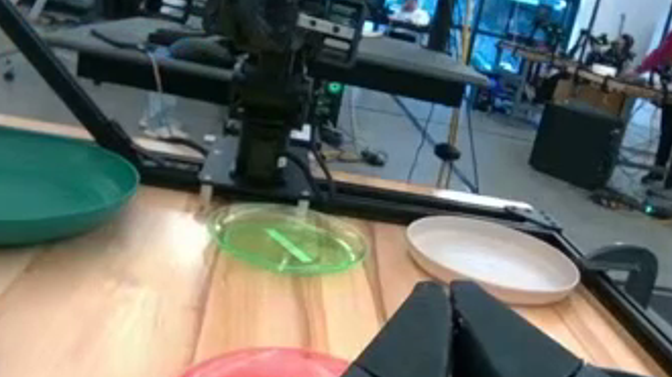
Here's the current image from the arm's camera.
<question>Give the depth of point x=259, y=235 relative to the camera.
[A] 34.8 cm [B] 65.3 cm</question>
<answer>B</answer>
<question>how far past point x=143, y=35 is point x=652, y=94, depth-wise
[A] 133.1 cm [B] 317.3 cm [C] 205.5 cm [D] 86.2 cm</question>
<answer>B</answer>
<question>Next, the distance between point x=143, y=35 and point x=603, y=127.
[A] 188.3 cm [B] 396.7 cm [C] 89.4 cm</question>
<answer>B</answer>
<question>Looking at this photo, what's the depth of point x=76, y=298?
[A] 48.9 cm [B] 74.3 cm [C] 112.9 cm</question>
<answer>A</answer>
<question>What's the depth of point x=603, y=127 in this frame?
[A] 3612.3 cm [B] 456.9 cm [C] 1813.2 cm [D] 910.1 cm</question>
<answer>B</answer>
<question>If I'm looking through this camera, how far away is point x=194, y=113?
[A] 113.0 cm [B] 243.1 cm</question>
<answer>A</answer>
